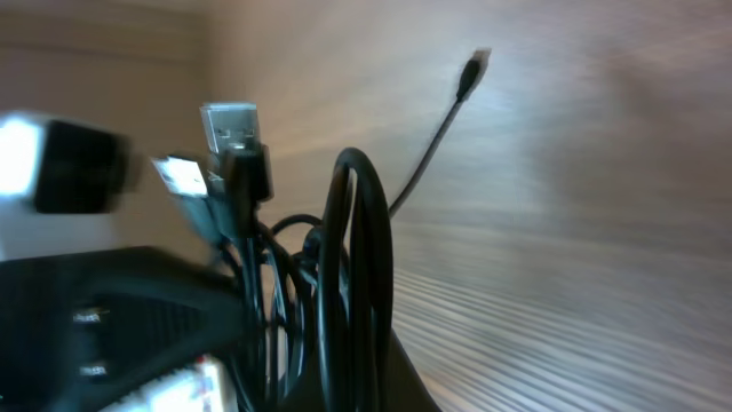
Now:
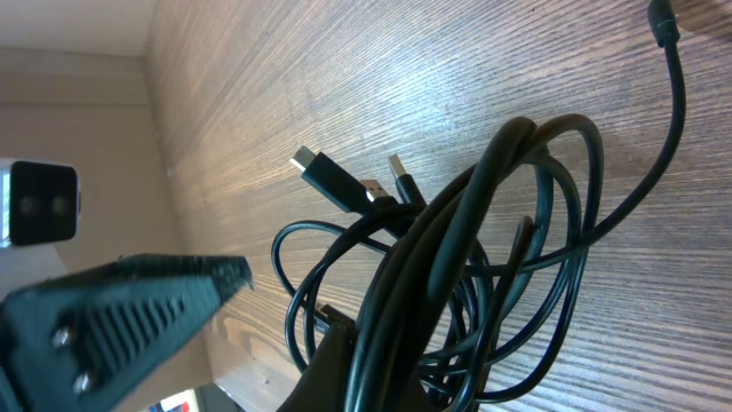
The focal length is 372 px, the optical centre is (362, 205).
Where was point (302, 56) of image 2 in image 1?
[358, 27]
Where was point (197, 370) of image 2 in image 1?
hidden
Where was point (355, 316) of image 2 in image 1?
hidden
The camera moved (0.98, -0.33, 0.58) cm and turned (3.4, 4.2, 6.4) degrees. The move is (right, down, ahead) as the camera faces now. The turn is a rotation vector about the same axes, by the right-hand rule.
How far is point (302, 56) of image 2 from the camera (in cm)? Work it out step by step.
Match in image 1: (358, 27)
Lens distortion: small
Corrected for the turn = (358, 27) rotated by (-3.4, -4.2, -6.4) degrees = (313, 56)
Disparity in x = 313 − 302 = 11 px
Pixels from centre = 313 − 362 = -49 px
Depth = (focal length × move right − pixels from centre × move ahead) ÷ disparity = (372 × 0.98 − (-49) × 0.58) ÷ 11 = (364.56 − (-28.42)) ÷ 11 = 392.98 ÷ 11 = 35.7 cm
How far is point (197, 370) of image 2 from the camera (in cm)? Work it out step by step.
Match in image 1: hidden, so can't triangulate
Depth by eye ≈ 88.1 cm
